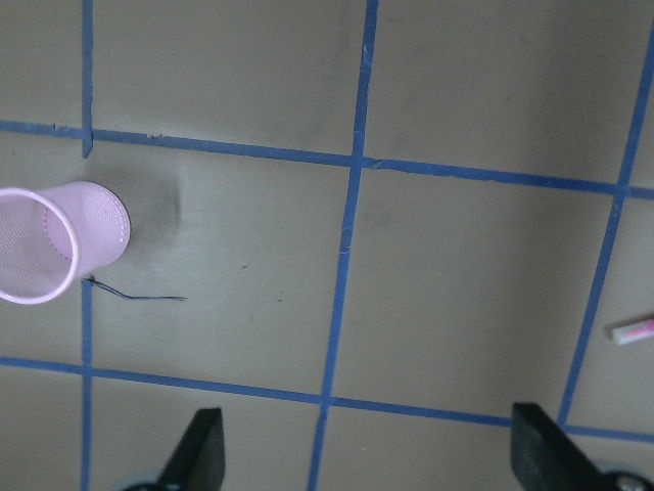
To be in line with the pink pen, the fingertips should slide 28.1 centimeters right.
The remaining forward travel before the fingers are even with the pink pen is 28.8 centimeters.
